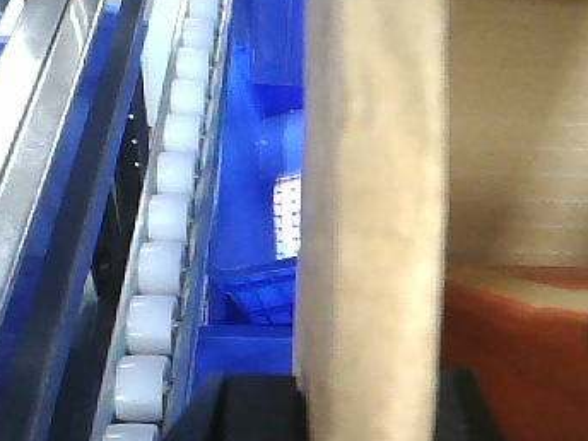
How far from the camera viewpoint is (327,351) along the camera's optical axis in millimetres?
86

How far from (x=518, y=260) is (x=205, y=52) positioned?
42.4cm

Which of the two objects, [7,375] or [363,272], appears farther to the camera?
[7,375]

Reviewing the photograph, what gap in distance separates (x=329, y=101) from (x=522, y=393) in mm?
71

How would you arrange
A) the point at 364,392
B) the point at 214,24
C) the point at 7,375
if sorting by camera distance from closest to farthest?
the point at 364,392 < the point at 7,375 < the point at 214,24

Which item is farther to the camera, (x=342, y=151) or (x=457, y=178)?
(x=457, y=178)

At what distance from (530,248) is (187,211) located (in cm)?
28.7

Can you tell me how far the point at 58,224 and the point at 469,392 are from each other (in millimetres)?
417

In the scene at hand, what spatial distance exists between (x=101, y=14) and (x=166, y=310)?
0.774ft

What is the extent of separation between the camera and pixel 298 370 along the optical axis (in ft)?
0.347

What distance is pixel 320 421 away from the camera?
86 mm

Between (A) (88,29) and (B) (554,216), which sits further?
(A) (88,29)

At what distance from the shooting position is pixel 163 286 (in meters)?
0.481

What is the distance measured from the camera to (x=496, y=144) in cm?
28.8

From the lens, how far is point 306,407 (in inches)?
3.68

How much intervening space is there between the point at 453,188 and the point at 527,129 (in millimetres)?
32

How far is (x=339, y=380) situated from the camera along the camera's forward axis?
8.4 cm

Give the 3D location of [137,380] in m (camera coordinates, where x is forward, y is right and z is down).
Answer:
(0.445, -0.081, 0.083)

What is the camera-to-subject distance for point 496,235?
288 mm

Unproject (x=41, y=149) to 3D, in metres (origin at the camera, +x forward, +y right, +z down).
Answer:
(0.507, -0.150, -0.043)

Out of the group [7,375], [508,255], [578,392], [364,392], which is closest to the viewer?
[364,392]

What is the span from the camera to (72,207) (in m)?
0.496

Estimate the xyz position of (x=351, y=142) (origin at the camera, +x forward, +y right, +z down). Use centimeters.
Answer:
(8.4, 0.6, -0.8)
